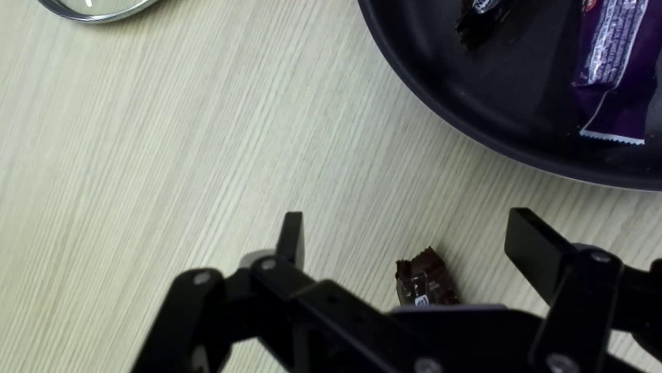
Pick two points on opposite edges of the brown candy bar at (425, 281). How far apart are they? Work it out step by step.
Actual size: about 3.3 cm
Edges: (396, 291), (450, 273)
Size in the image = sqrt((450 - 396)^2 + (291 - 273)^2) = 57 px
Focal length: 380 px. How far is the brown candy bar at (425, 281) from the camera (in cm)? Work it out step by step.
Distance = focal length * actual size / size in the image = 380 * 3.3 / 57 = 22.0 cm
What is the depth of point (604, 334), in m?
0.078
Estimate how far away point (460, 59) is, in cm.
23.4
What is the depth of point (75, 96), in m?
0.346
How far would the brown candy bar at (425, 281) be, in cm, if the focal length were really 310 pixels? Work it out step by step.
Distance = focal length * actual size / size in the image = 310 * 3.3 / 57 = 17.9 cm
